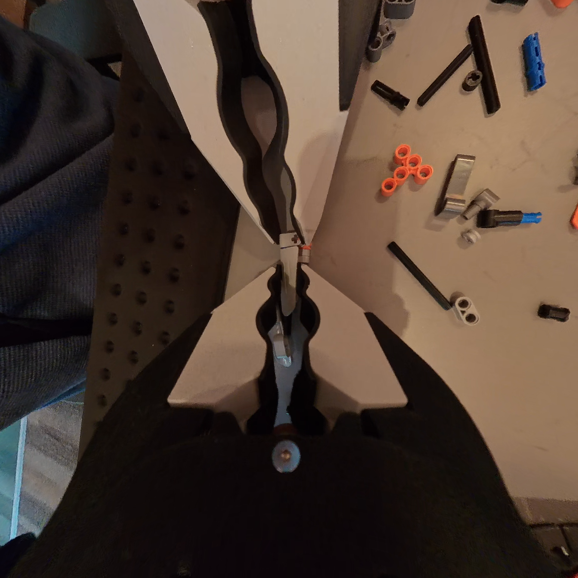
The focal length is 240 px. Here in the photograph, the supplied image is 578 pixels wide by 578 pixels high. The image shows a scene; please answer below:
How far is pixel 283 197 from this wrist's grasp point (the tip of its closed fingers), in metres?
0.044

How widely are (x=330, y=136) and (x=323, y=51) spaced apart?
0.076 ft

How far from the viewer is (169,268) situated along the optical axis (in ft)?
0.521

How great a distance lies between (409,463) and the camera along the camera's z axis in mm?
49

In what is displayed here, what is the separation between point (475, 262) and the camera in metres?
0.129

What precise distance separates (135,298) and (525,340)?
9.15 inches

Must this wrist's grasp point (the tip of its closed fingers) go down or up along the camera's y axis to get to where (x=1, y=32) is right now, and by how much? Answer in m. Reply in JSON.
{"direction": "up", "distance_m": 0.155}

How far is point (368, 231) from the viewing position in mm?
144

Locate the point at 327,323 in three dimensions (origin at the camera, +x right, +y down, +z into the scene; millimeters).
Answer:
(14, 13, 89)

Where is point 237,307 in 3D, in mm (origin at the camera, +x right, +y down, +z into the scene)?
(-21, 7, 97)

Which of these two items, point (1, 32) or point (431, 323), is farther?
point (1, 32)

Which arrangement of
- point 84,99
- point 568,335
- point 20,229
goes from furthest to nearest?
point 84,99 → point 20,229 → point 568,335

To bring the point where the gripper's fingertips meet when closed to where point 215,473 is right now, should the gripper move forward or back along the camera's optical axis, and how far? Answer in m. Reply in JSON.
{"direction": "back", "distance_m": 0.106}

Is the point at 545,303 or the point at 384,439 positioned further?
the point at 545,303

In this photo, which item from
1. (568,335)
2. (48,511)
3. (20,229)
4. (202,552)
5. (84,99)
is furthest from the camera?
(48,511)

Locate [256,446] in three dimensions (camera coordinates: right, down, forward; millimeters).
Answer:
(-7, 33, 51)

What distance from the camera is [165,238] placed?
0.158 m

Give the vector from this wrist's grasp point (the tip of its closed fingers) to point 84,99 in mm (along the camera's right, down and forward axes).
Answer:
(-161, -134, 38)

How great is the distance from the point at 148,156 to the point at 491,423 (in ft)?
0.846

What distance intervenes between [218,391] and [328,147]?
3.68 inches

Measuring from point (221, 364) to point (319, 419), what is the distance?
0.354 ft

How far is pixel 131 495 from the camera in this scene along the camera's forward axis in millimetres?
44

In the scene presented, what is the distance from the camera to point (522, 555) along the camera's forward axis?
41 mm

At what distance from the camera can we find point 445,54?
0.418ft

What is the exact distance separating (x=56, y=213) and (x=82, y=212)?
0.015 metres

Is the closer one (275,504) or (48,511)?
(275,504)

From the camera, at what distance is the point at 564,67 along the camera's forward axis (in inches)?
4.50
